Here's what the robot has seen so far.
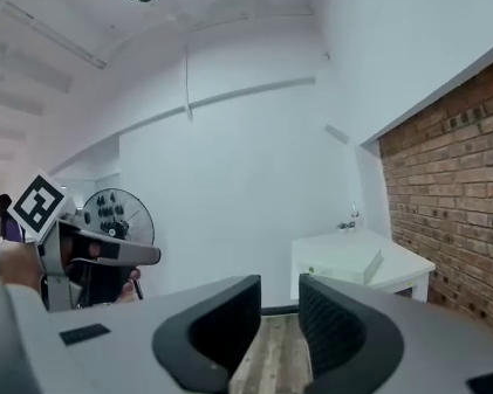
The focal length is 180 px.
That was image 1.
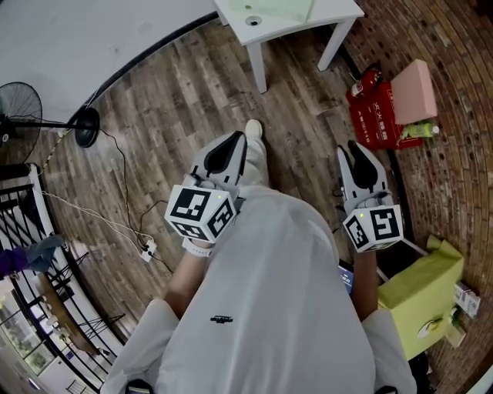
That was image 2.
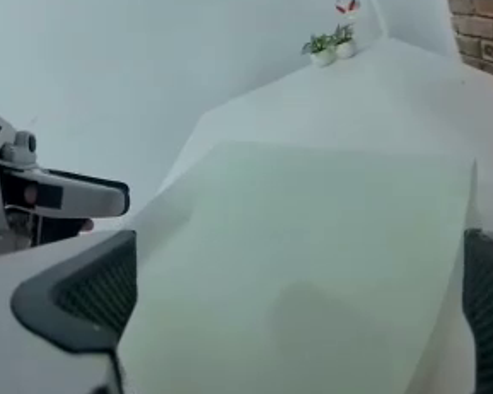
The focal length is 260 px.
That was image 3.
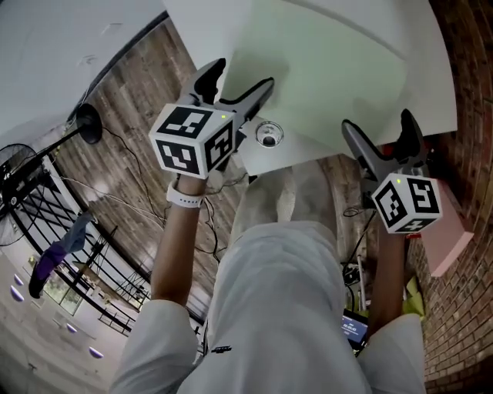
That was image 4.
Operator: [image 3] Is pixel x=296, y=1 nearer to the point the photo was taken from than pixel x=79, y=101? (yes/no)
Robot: yes
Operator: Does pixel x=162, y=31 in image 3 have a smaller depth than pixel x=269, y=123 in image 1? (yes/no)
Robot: yes
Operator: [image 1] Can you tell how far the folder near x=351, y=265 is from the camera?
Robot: approximately 2.0 ft
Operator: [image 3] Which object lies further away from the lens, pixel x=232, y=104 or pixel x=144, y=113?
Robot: pixel x=144, y=113
